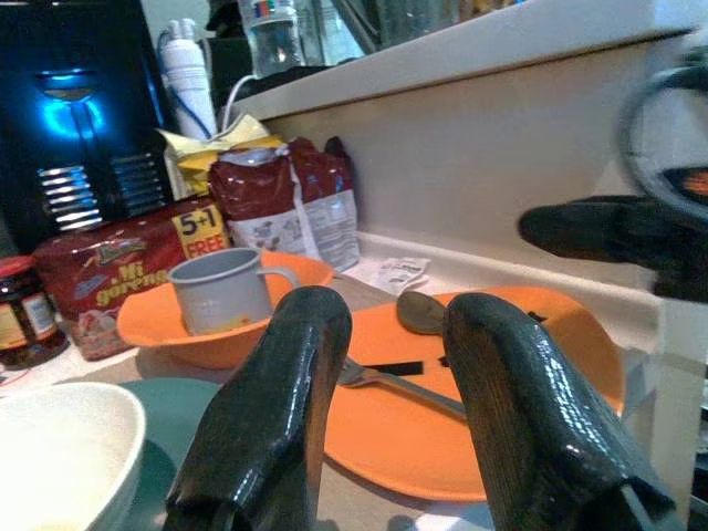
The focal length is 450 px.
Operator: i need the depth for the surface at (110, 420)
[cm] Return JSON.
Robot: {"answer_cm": 22.4}
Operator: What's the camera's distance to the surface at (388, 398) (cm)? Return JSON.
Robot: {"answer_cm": 29.1}
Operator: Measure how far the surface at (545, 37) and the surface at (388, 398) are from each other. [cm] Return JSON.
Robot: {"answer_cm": 25.0}
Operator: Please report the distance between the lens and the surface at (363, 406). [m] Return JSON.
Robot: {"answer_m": 0.286}
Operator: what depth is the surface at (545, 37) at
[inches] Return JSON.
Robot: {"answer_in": 11.1}
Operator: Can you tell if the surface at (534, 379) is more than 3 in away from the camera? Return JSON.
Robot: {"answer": false}
